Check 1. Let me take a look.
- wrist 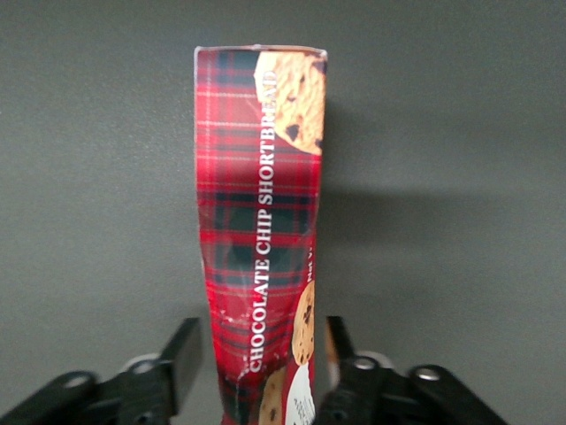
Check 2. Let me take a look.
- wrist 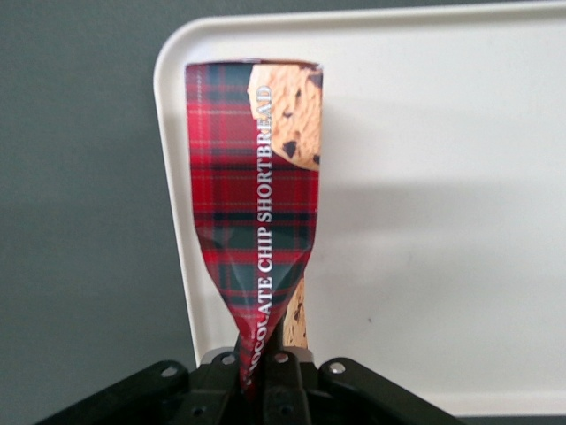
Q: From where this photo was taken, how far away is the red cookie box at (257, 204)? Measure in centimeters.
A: about 9.4 centimeters
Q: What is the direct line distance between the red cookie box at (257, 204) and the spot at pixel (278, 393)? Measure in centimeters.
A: about 5.1 centimeters
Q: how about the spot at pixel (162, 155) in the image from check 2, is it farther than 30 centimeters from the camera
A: no
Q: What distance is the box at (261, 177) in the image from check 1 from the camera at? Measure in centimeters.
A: about 10.1 centimeters
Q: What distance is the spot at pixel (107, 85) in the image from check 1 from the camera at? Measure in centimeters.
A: about 16.1 centimeters
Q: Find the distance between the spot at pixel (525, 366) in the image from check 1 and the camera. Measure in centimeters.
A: about 18.2 centimeters
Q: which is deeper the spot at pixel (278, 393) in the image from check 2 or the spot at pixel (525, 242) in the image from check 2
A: the spot at pixel (525, 242) in the image from check 2
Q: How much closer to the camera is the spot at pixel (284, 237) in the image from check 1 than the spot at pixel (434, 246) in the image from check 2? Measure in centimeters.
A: 8.8 centimeters
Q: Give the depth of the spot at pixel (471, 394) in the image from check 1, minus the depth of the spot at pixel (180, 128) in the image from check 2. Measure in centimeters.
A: -8.3 centimeters
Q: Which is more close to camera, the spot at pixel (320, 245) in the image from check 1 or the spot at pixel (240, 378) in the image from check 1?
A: the spot at pixel (240, 378) in the image from check 1
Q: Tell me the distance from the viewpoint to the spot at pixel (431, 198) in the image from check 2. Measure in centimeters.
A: about 18.4 centimeters
